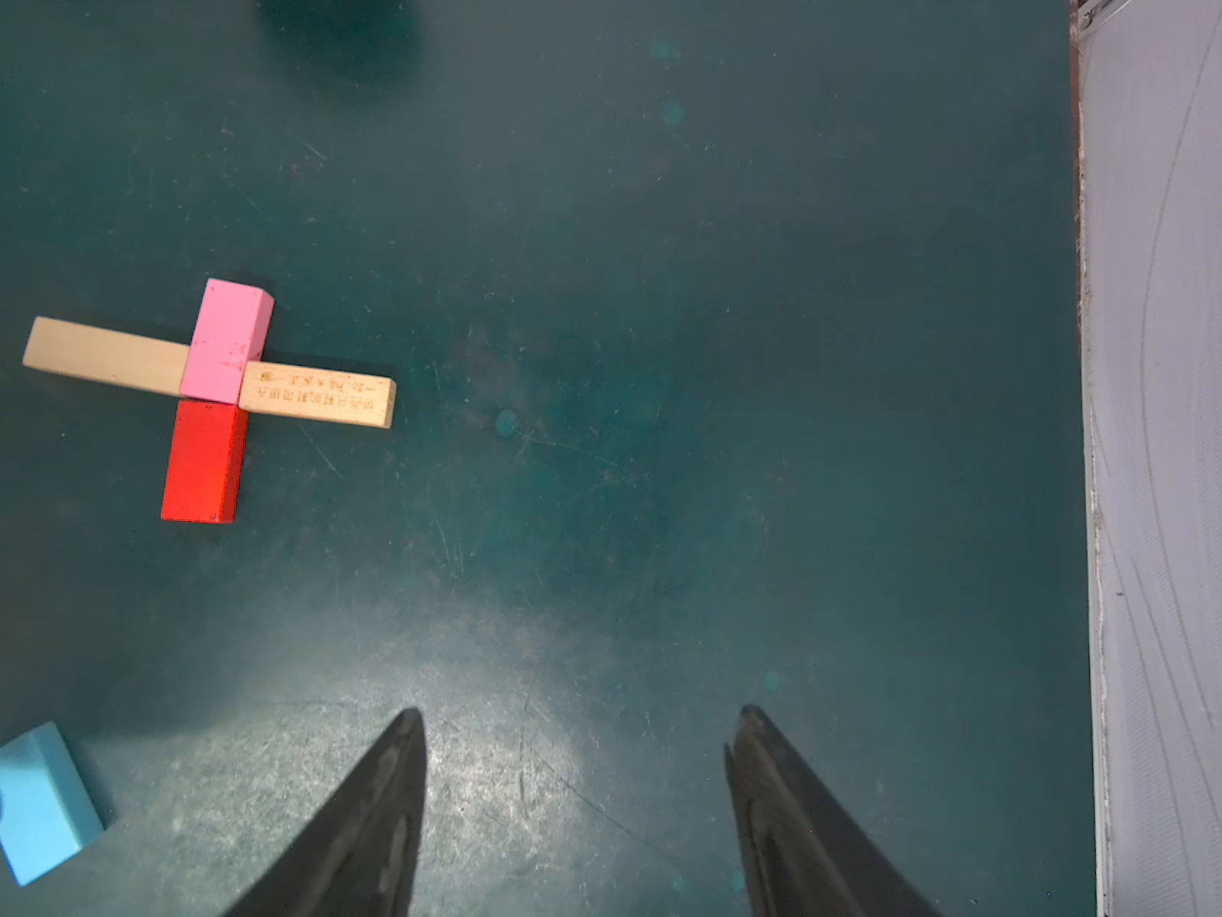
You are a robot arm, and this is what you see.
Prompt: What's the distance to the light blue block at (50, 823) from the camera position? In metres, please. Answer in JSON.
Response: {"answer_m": 0.246}

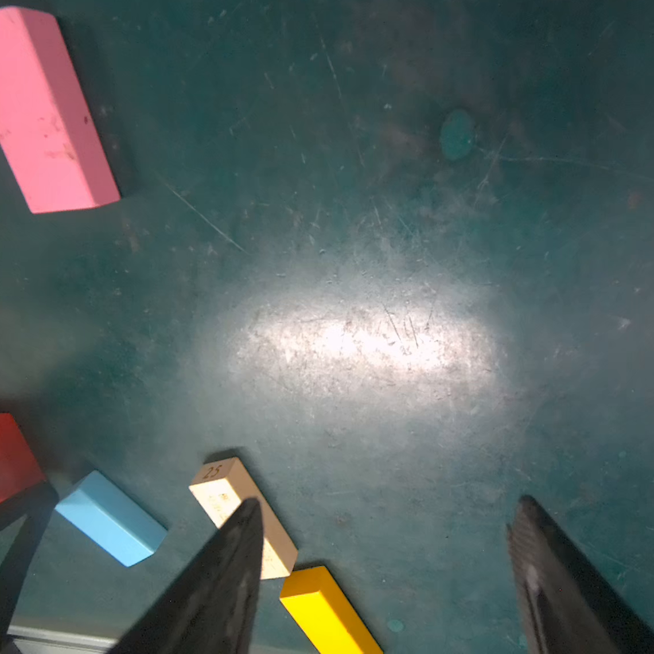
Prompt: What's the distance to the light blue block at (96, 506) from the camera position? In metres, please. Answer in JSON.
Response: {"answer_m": 0.226}

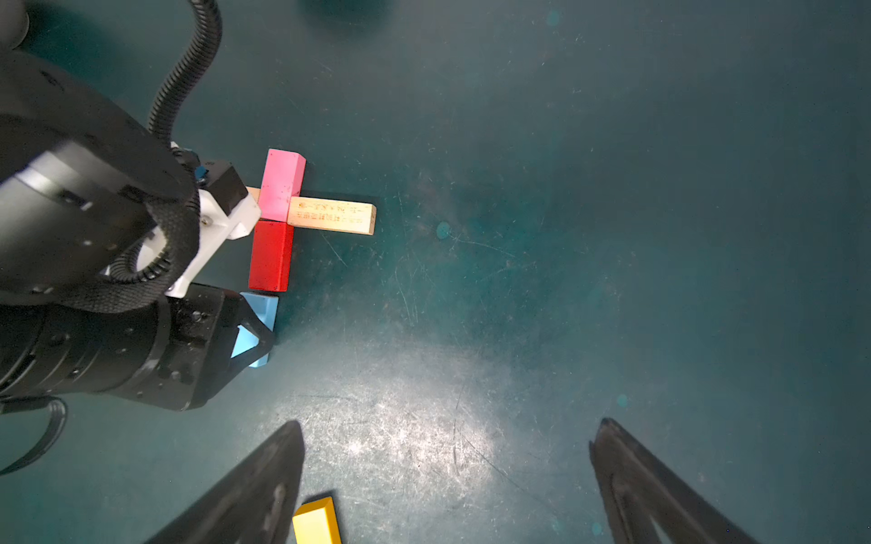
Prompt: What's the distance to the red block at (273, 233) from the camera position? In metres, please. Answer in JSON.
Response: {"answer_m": 0.280}

